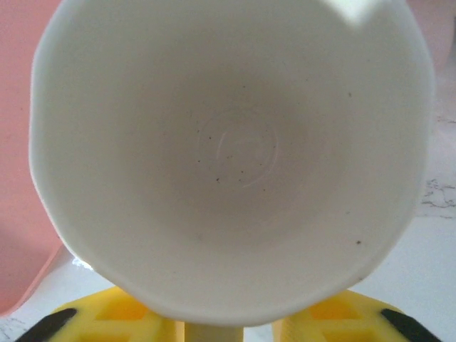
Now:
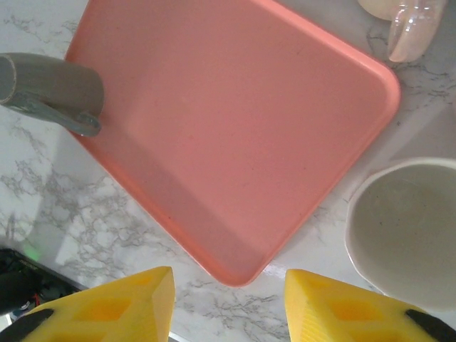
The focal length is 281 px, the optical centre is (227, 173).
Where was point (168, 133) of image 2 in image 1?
out of view
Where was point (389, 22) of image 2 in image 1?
out of view
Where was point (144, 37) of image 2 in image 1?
out of view
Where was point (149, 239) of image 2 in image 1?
out of view
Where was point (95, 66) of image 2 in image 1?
out of view
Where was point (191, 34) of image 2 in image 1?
out of view
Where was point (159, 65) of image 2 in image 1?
out of view
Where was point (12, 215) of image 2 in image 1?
out of view
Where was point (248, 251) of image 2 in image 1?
[22, 251]
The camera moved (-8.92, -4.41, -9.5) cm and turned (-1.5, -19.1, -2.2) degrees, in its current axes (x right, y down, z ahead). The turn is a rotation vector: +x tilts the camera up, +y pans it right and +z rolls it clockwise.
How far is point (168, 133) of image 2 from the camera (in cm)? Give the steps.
Match in image 1: out of view, so can't triangulate
Depth ~ 33.8 cm
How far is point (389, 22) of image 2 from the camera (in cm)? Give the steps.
Match in image 1: out of view, so can't triangulate
Depth ~ 24.4 cm
